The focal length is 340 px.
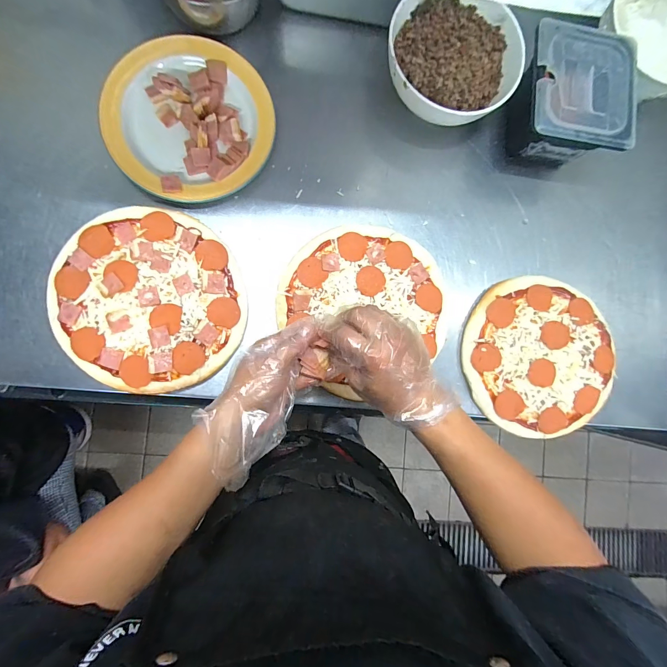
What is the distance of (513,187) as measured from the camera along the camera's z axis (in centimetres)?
58.6

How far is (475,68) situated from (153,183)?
1.658 ft

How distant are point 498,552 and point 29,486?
1080mm

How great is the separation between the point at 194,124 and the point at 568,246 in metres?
0.64

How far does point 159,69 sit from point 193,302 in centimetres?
35.2

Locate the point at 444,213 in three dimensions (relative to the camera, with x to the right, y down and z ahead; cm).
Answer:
(18.2, -19.8, 56.2)

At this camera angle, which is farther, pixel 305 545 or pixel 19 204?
pixel 19 204

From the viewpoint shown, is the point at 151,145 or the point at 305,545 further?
the point at 151,145

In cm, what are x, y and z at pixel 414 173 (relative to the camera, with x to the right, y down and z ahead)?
(13.1, -26.2, 55.8)

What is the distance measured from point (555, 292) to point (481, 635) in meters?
0.51

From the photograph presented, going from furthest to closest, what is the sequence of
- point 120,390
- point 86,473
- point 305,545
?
1. point 86,473
2. point 120,390
3. point 305,545

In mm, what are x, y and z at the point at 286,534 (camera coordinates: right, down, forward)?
(-38, 163, 268)

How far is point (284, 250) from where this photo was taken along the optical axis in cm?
52.2

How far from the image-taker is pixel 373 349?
31.2 cm

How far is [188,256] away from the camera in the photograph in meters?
0.48

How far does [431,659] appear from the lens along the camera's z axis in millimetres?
199

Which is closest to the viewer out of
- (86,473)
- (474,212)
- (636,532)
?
(474,212)

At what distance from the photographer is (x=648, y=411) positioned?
1.980ft

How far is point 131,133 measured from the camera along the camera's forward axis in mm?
496

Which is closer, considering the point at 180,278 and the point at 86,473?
the point at 180,278

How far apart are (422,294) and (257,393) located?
0.32 meters

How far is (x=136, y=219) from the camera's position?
47.7 cm

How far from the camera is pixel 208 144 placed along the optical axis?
0.50 m
